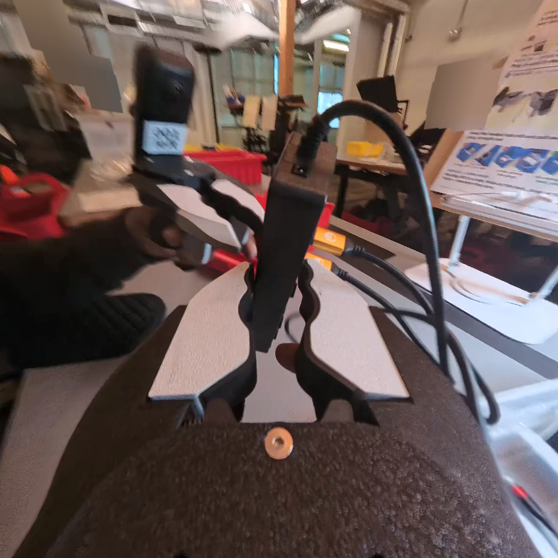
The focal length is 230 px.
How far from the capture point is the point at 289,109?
3055 millimetres

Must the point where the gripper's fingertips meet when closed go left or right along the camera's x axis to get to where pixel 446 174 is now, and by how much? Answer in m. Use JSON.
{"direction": "right", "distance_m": 0.300}

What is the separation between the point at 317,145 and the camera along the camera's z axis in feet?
0.284

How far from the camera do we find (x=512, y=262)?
1695 millimetres

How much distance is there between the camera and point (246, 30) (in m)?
4.475

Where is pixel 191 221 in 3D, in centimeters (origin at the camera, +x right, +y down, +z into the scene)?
(-6.5, -4.3, 17.2)

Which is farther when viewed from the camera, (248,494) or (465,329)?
(465,329)

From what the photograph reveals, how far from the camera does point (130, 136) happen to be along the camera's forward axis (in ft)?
3.985

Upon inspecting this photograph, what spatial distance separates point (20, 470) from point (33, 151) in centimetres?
375.5

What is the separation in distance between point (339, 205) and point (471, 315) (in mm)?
2463

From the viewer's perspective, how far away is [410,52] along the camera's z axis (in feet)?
12.974

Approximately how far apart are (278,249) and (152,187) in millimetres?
150

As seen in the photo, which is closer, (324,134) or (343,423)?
(343,423)

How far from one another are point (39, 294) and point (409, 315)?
489mm

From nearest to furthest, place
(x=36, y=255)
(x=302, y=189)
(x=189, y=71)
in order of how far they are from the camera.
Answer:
1. (x=302, y=189)
2. (x=189, y=71)
3. (x=36, y=255)

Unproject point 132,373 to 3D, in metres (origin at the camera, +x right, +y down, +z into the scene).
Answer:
(-0.042, 0.027, 0.068)

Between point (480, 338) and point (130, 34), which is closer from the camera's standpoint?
point (480, 338)

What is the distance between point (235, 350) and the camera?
0.246 ft

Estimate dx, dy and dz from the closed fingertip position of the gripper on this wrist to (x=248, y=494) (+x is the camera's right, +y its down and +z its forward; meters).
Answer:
(-0.005, 0.048, -0.102)

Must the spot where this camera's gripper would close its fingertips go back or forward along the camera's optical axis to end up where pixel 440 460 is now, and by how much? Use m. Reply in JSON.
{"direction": "back", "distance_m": 0.094}

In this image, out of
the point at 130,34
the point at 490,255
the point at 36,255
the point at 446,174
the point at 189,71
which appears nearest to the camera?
the point at 189,71

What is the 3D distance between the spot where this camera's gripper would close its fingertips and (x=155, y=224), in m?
0.153

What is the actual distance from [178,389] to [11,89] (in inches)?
179.80

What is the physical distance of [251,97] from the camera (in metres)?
2.776

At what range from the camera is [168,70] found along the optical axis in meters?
0.183

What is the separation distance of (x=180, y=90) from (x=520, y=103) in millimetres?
479

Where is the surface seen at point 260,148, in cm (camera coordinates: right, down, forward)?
(-31.7, -224.9, 402.1)
